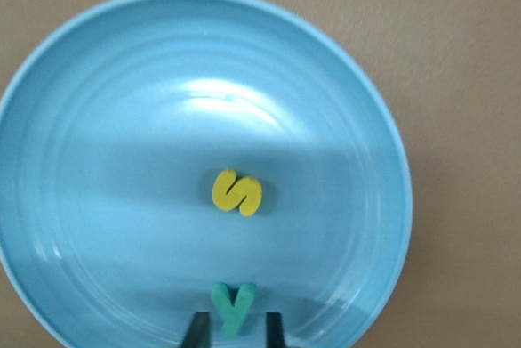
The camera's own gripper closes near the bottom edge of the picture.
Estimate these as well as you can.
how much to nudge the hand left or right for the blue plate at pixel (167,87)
left: 3.2 centimeters
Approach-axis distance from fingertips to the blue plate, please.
0.8 centimeters
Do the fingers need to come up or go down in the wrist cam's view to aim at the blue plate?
up
